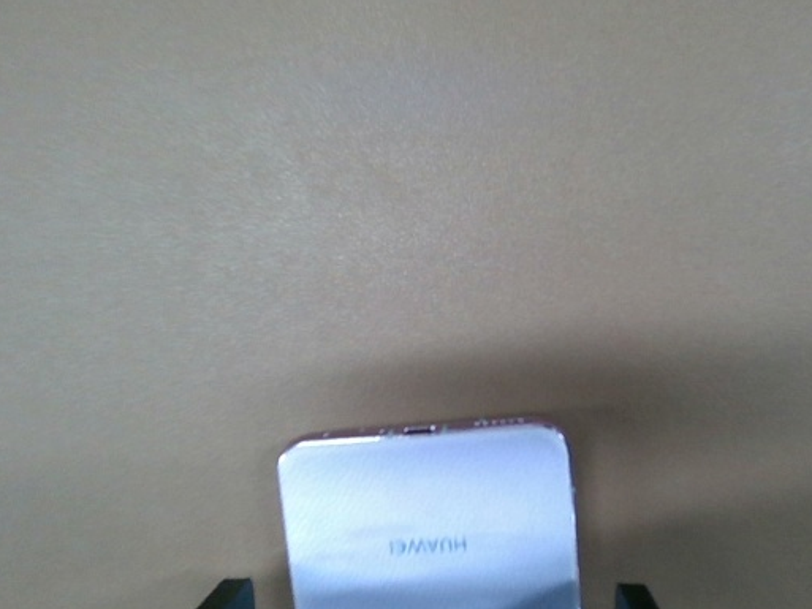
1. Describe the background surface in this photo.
It is a plain, smooth, brownish-beige surface with soft shadows on the right.
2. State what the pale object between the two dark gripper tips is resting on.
a plain brownish surface
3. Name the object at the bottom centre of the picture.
a Huawei phone
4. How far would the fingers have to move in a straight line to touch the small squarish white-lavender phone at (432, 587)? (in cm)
1 cm.
